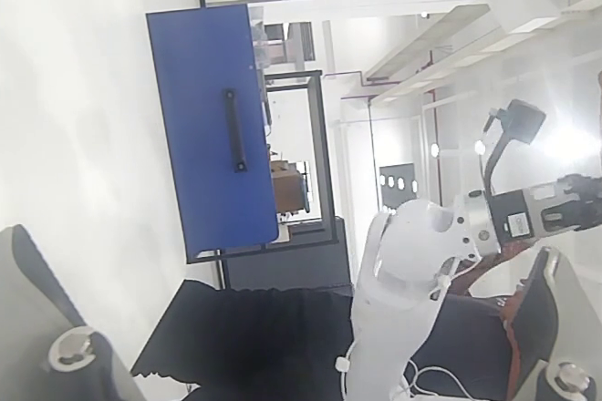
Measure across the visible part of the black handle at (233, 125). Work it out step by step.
Actual size ~ 13.5 cm
Edge pixels: (228, 88), (241, 171)
Size in pixels = sqrt((241 - 228)**2 + (171 - 88)**2) = 84 px
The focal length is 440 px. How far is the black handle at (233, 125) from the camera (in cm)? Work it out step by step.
Depth = focal length * actual size / size in pixels = 440 * 13.5 / 84 = 70.7 cm
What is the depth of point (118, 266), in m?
0.392
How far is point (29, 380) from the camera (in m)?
0.074
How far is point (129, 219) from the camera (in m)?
0.444
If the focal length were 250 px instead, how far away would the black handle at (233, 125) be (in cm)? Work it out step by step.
Depth = focal length * actual size / size in pixels = 250 * 13.5 / 84 = 40.2 cm
